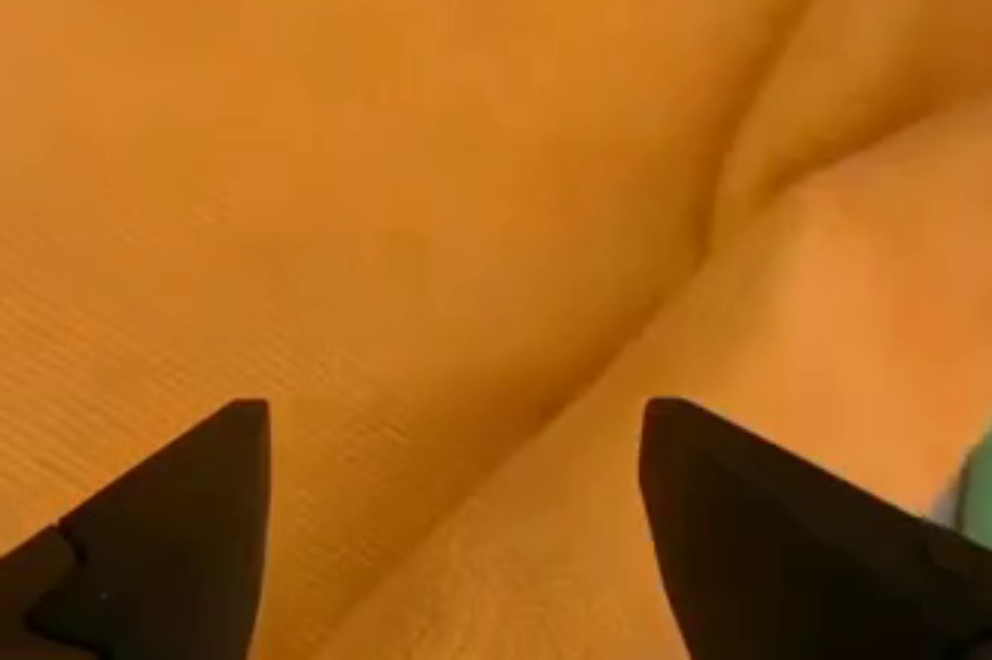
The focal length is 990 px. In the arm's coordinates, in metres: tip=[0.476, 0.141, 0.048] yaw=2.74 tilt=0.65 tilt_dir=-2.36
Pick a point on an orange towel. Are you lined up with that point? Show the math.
Orange towel: at (457, 77)
Going straight down, the gripper lands at: (350, 456)
Offset right in the image ~ 0.019 m
Offset up in the image ~ 0.069 m
Image right, in the arm's axes = (cos(yaw), sin(yaw)) = (cos(2.74), sin(2.74)) = (-0.920, 0.391)
Image up, in the arm's axes = (-sin(yaw), cos(yaw)) = (-0.391, -0.920)
Move = offset right * image right + offset up * image up = 0.019 * (-0.920, 0.391) + 0.069 * (-0.391, -0.920) = (-0.044, -0.056) m
Goal = tip + move = (0.476, 0.141) + (-0.044, -0.056) = (0.432, 0.085) m
Length of the move = sqrt((-0.044)**2 + (-0.056)**2) = 0.071 m
Lined up (within 0.02 m)? 0.071 >= 0.02, so no
